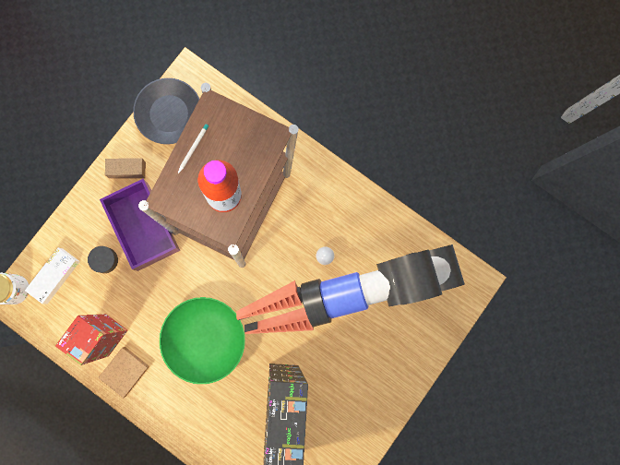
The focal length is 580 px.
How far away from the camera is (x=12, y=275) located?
1.197 metres

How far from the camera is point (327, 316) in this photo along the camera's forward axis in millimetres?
1034

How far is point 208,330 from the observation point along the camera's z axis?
1.267 metres

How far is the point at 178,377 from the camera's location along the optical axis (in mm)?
1254

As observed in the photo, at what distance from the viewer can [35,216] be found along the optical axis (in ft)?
7.185

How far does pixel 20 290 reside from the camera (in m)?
1.202

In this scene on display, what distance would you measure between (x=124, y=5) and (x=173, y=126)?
1288mm

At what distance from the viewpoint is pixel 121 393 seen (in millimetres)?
1214

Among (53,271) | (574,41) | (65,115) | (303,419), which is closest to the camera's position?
(303,419)

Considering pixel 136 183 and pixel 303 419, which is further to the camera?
pixel 136 183

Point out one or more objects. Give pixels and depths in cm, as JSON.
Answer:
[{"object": "plate", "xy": [164, 109], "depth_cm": 132.1}, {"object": "pen", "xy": [193, 147], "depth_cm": 96.4}, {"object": "box", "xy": [90, 338], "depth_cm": 106.2}, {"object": "cylinder", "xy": [102, 259], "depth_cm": 124.0}]

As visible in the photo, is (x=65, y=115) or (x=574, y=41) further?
(x=574, y=41)

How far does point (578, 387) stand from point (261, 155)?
71.95 inches

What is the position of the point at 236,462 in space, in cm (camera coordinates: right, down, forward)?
(-15.7, 49.4, 124.1)

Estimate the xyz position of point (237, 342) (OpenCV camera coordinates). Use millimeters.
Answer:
(-157, 238, 1252)

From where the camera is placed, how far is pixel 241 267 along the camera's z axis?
1.270m

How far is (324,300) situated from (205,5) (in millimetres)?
1738

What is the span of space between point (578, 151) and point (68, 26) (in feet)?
6.497
